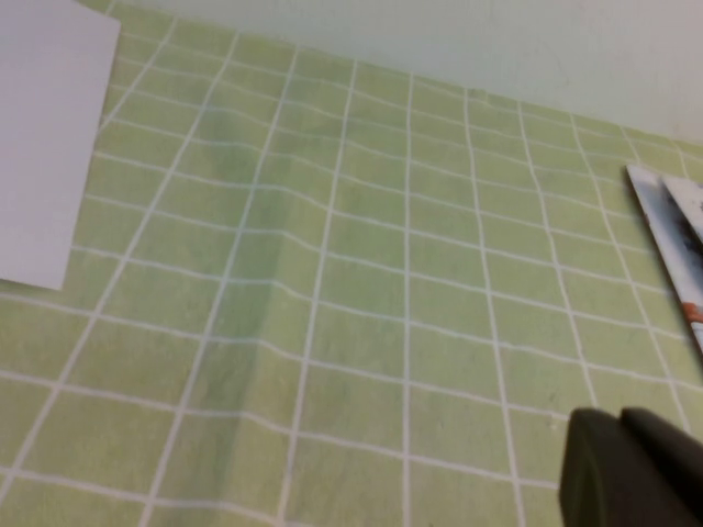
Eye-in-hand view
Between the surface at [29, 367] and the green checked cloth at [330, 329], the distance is 13 cm.
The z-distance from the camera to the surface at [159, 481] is 24 cm.
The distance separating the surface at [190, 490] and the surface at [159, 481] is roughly 1 cm.
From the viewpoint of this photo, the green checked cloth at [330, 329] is 32 cm away.
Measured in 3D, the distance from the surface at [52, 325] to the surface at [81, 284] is 3 cm.
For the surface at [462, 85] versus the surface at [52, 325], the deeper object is the surface at [462, 85].
